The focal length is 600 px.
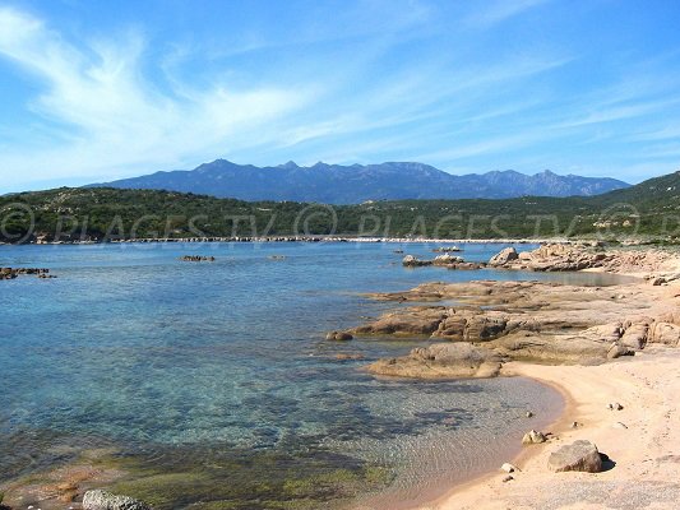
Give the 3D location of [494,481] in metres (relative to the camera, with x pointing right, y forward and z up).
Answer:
(3.30, 12.84, -4.84)

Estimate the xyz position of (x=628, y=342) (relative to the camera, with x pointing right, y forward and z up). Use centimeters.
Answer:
(1158, 2402, -351)

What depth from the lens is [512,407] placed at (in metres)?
18.2

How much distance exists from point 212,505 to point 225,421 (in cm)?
530

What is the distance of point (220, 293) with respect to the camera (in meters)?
49.1

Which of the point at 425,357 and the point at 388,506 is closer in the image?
the point at 388,506

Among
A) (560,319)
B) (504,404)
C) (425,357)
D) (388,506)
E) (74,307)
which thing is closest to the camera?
(388,506)

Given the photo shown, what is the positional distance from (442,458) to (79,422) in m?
10.4

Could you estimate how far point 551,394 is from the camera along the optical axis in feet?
63.4

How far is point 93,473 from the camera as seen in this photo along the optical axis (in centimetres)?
1390

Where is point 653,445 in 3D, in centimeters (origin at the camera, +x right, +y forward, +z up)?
(717, 1365, -436)

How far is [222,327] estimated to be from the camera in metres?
33.3

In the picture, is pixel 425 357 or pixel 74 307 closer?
pixel 425 357

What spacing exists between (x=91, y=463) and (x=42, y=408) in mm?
5287

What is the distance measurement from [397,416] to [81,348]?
16876mm

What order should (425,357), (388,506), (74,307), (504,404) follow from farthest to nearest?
(74,307)
(425,357)
(504,404)
(388,506)

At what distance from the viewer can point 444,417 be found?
1736 cm

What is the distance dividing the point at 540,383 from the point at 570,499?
9.81m

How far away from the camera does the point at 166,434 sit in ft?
54.3

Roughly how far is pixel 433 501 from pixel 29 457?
32.3 feet

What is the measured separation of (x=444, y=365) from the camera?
74.1ft

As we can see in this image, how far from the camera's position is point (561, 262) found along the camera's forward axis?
2663 inches
